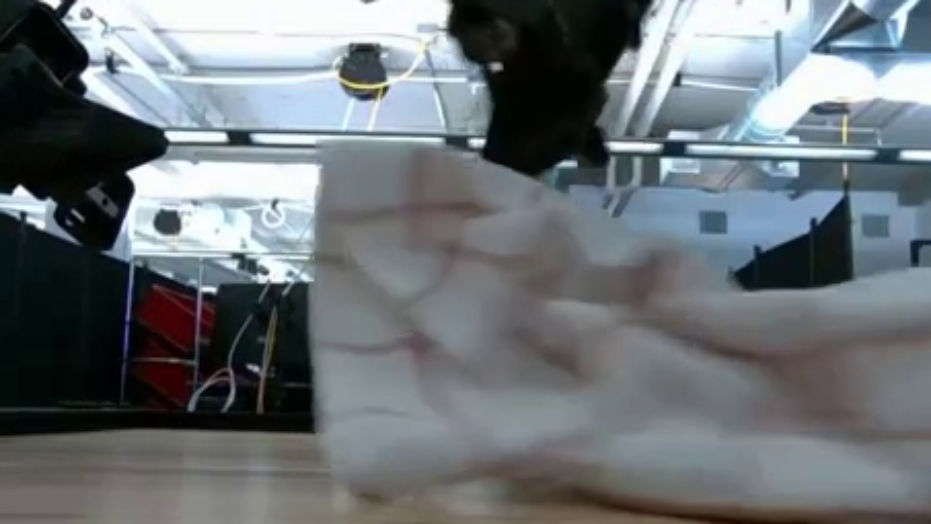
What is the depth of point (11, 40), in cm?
37.6
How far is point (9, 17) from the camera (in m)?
0.372
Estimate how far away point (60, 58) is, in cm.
40.6
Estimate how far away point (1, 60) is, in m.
0.346
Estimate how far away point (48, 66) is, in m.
0.401
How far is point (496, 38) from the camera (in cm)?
43.0
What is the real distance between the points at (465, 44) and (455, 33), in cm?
1.2
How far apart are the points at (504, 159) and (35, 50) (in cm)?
28.0
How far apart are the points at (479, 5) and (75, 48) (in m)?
0.262
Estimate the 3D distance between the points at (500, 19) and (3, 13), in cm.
28.1
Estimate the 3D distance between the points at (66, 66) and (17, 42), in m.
0.033
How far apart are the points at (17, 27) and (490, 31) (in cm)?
26.9
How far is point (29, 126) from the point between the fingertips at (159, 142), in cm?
6.4
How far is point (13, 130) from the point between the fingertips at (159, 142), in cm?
6.7
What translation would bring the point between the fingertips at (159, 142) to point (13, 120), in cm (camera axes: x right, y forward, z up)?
-6.5, -2.1, 0.6
